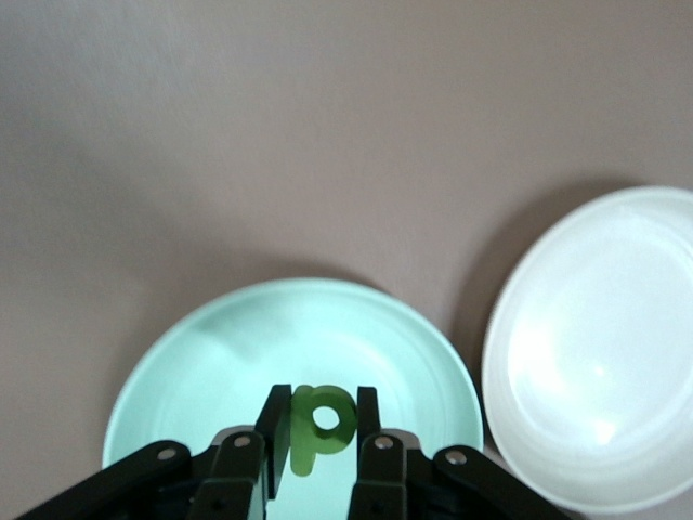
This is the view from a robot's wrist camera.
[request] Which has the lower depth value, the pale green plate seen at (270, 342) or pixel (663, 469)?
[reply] The pale green plate seen at (270, 342)
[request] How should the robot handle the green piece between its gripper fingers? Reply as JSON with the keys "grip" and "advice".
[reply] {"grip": "gentle but firm", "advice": "Keep the piece held steady between both fingers and lower it before letting go."}
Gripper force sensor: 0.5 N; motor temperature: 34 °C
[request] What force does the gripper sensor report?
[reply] 0.5 N
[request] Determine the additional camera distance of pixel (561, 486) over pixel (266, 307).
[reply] Around 5.1 cm
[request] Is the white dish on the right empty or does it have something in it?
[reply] The white dish on the right is empty.
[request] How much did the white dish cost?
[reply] The photo can't tell us what the white dish cost.
